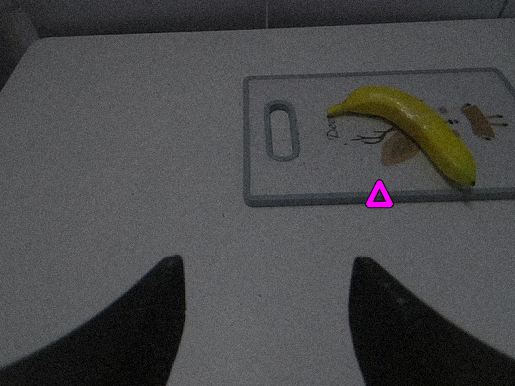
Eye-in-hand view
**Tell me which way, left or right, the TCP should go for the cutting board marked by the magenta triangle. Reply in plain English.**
Right!

